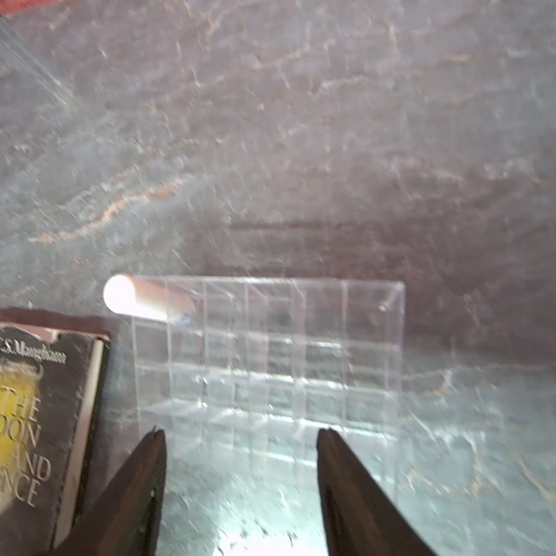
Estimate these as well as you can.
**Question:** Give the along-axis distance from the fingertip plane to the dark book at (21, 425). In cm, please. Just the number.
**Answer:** 11.0

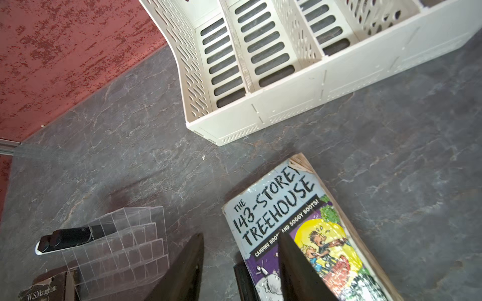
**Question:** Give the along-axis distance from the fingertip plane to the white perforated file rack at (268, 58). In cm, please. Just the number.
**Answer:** 25.2

